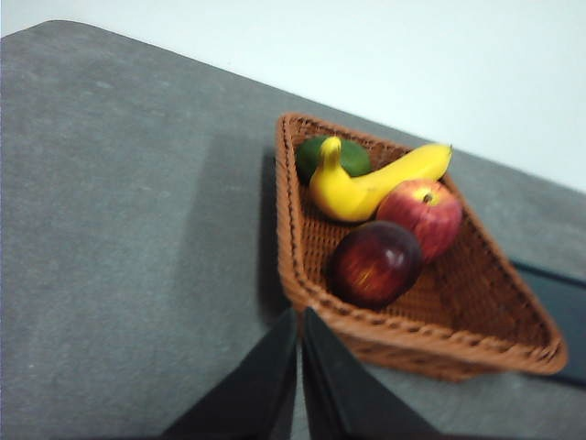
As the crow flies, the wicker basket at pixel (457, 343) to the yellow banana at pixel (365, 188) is 0.17 m.
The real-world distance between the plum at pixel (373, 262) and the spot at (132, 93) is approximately 0.37 m.
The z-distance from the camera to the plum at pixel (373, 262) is 0.29 m.
